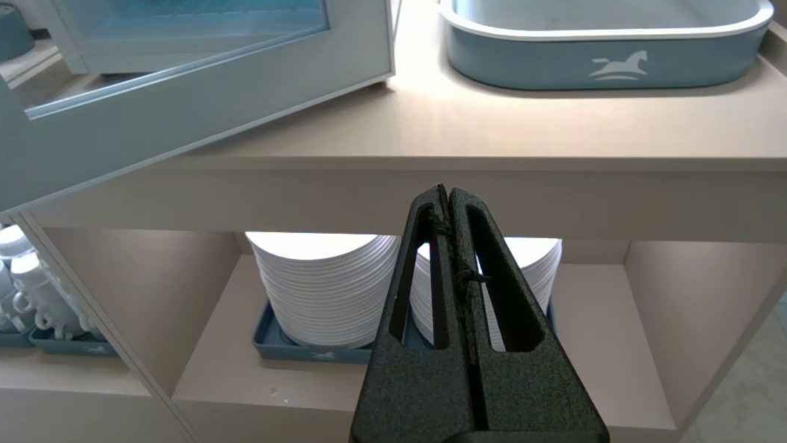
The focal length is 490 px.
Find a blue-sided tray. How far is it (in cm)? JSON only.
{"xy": [598, 43], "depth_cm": 46.1}
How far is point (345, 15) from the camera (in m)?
0.444
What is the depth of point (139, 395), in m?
0.812
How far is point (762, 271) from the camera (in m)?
0.540
